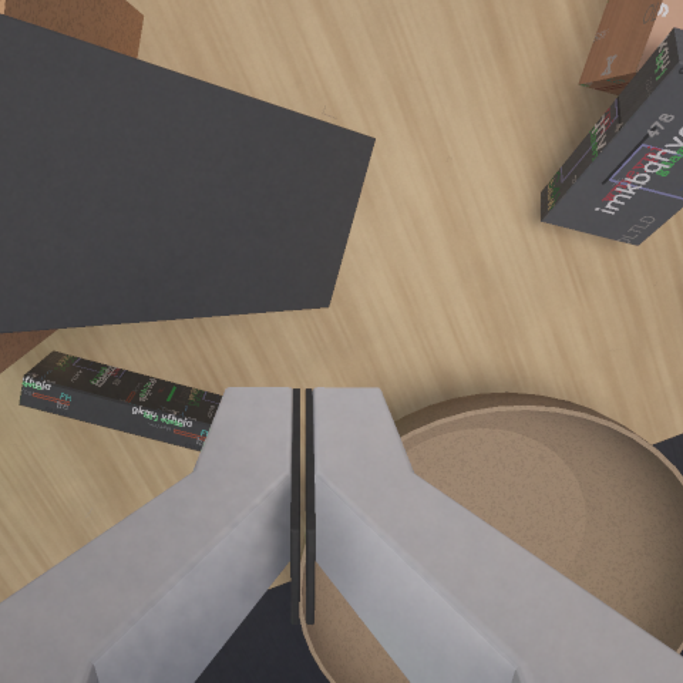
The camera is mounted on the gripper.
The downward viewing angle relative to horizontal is 72 deg.
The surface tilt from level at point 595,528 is 32 deg.
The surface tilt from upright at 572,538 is 90 deg.
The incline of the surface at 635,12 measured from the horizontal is 90 deg.
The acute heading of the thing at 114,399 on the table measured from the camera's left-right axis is 17 deg.
